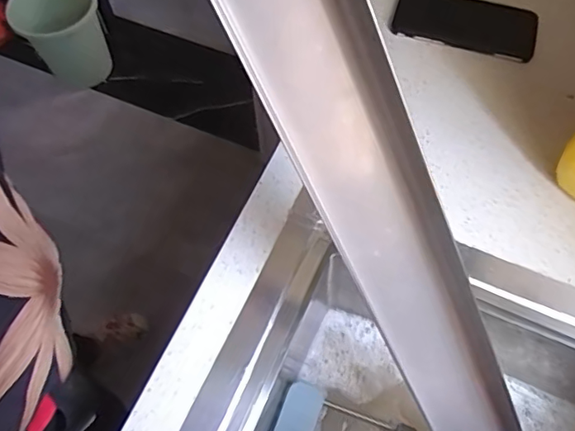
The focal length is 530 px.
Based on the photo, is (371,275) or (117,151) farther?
(117,151)

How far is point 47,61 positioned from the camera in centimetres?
155.1

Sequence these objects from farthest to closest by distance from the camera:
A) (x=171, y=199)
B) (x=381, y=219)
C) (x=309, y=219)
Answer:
1. (x=171, y=199)
2. (x=309, y=219)
3. (x=381, y=219)

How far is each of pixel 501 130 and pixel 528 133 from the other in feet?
0.093

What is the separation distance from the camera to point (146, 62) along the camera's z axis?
1598mm

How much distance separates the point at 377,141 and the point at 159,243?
1.162m

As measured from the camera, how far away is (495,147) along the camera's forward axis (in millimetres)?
553

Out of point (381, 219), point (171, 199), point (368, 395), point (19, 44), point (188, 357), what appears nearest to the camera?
point (381, 219)

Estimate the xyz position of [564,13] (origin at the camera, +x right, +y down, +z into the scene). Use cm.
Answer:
(35.1, -25.6, 65.3)

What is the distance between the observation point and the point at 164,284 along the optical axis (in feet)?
4.364

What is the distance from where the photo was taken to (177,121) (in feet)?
4.982

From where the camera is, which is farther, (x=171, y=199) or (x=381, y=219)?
(x=171, y=199)

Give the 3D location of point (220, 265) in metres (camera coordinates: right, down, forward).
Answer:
(-0.063, 0.047, 0.502)

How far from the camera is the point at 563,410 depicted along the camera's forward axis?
57.6cm

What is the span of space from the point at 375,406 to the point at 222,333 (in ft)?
0.703

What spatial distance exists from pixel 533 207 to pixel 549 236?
3.3 centimetres

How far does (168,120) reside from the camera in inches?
60.05

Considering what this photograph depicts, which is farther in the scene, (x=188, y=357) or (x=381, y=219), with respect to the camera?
(x=188, y=357)

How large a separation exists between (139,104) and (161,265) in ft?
1.649

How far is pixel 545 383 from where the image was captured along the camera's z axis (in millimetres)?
570

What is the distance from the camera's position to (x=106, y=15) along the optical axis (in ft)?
5.419

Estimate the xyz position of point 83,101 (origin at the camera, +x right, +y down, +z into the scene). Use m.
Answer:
(-0.599, -0.333, 1.572)

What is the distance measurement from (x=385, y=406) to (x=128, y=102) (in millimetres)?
1247
